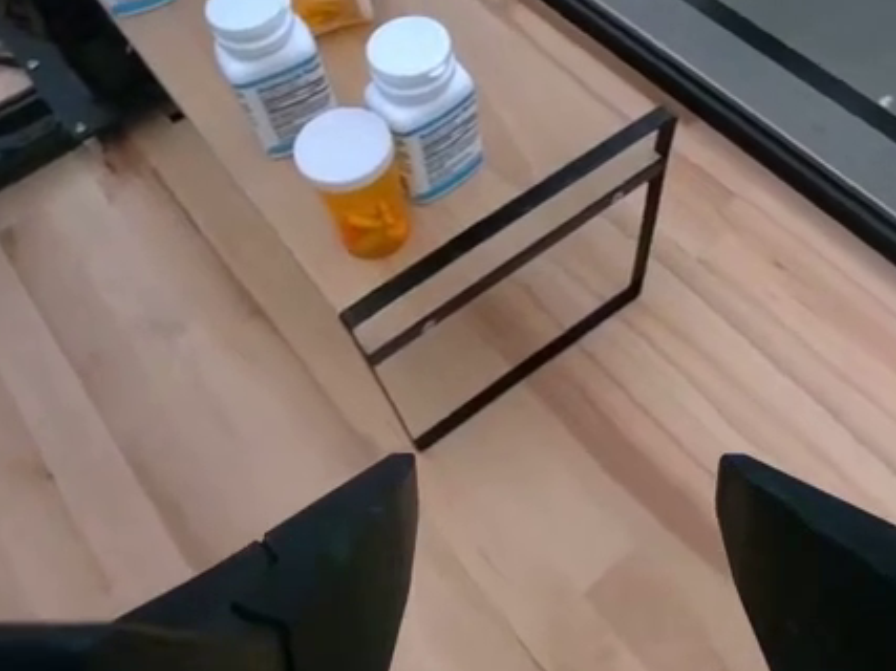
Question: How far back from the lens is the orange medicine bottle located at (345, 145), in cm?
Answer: Somewhere near 31.1 cm.

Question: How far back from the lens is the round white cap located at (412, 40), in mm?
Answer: It's 314 mm away.

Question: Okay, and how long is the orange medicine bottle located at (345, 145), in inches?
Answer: Looks like 2.9 in.

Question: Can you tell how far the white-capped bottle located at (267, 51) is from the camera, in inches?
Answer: Roughly 13.3 in from the viewpoint.

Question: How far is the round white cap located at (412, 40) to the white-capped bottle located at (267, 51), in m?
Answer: They're about 0.079 m apart.

